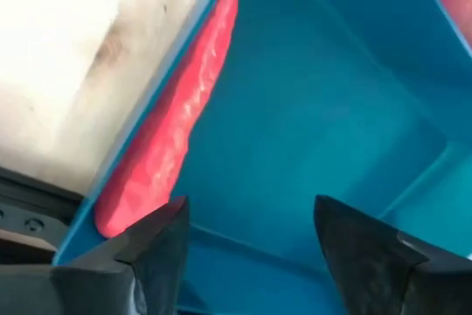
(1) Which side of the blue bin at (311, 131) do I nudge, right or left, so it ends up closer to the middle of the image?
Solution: right
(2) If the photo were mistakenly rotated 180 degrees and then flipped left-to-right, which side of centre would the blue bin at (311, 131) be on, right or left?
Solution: right
